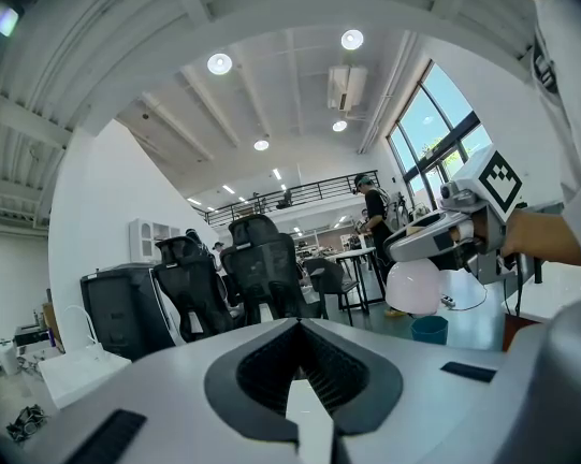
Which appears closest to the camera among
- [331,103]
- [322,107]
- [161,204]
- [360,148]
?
[161,204]

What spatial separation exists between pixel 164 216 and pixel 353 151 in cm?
679.1

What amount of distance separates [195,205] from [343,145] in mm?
6916

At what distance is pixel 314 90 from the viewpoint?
4.310 metres

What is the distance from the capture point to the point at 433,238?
0.141m

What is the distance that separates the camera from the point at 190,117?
4.740m

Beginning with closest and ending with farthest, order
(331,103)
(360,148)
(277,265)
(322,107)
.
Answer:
(277,265), (331,103), (322,107), (360,148)

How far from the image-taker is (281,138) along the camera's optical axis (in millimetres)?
6127

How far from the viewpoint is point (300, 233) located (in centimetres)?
665.0

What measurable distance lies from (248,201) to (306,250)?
10.564ft

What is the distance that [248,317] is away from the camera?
3.243 ft

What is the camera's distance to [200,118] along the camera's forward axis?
4951 millimetres

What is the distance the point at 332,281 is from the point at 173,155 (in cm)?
778.3

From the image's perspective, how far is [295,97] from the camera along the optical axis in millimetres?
4504

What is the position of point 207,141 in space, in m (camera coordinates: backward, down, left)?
(-5.937, -3.758, 3.451)

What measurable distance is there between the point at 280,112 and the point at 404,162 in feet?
16.036

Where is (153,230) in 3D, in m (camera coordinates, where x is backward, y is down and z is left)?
(-2.306, -0.045, 2.306)

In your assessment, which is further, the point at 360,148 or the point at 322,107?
the point at 360,148

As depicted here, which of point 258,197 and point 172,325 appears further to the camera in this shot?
point 258,197

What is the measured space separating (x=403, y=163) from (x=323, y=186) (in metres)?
3.192

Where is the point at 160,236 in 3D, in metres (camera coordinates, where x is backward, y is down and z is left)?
(-2.462, 0.067, 2.281)

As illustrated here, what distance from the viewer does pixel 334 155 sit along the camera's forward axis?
6.178 metres
